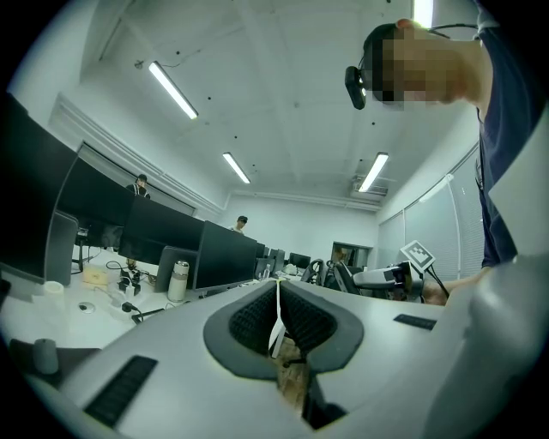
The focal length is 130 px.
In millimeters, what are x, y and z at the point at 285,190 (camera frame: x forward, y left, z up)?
(4360, -349, 937)

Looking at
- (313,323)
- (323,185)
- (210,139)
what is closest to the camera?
(313,323)

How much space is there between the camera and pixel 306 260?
3465mm

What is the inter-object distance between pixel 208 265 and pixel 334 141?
3158 millimetres

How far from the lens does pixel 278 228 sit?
157.19 inches

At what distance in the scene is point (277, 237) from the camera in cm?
391.5

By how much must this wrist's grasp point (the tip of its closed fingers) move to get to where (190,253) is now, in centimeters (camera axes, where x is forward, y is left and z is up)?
(56.3, 50.5, -15.6)

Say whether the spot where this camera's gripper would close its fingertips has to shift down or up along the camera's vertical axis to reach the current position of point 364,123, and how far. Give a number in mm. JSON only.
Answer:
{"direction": "up", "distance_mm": 1861}

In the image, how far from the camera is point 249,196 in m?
4.655

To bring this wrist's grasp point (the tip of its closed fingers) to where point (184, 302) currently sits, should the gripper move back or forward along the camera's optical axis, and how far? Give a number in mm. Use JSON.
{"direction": "forward", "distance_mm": 399}

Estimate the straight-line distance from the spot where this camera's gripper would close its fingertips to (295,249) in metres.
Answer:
3.717

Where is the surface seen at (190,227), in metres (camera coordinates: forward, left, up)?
(0.805, 0.583, -0.067)

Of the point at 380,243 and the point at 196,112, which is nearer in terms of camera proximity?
the point at 196,112

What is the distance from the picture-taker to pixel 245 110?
6.850 feet

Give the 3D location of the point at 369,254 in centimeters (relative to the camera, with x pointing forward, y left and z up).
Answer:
(330.3, -282.0, -108.6)

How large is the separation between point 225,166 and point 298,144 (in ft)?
8.027

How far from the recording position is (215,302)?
0.068 metres

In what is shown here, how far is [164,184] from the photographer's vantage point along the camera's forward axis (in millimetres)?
2525

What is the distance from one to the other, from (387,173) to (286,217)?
3.138 m

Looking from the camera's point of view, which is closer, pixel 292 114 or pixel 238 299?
pixel 238 299

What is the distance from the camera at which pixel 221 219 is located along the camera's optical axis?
456.5 centimetres

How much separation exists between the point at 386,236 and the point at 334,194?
1.950 m

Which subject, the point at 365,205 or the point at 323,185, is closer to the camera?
the point at 365,205

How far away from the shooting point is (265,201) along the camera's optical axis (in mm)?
4424

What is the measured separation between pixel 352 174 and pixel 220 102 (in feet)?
11.891

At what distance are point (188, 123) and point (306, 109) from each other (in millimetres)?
2627

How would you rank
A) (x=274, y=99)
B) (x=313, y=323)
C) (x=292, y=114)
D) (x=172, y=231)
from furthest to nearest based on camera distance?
(x=292, y=114) > (x=274, y=99) > (x=172, y=231) > (x=313, y=323)
